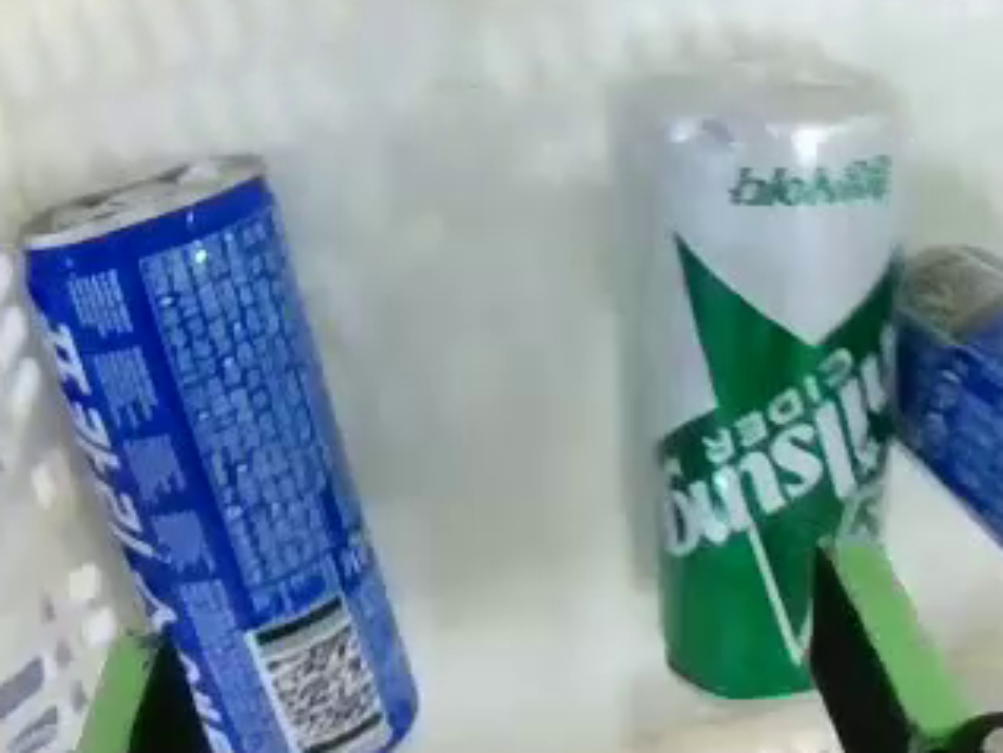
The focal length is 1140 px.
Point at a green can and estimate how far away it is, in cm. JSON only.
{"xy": [767, 169], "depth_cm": 20.8}
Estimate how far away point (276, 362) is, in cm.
22.0
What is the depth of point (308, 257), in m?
0.252
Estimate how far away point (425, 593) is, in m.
0.280
